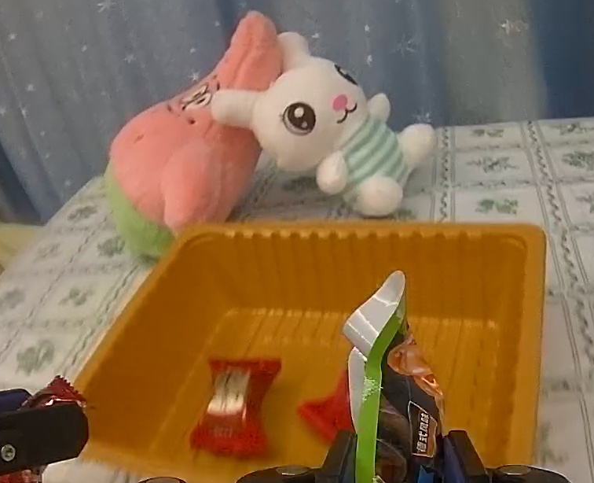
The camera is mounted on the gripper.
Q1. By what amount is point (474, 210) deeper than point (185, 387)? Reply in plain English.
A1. It's 10.0 cm deeper.

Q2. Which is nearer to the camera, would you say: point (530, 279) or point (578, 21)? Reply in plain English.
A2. Point (530, 279).

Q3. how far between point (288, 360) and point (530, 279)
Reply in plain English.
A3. That's roughly 17.6 cm.

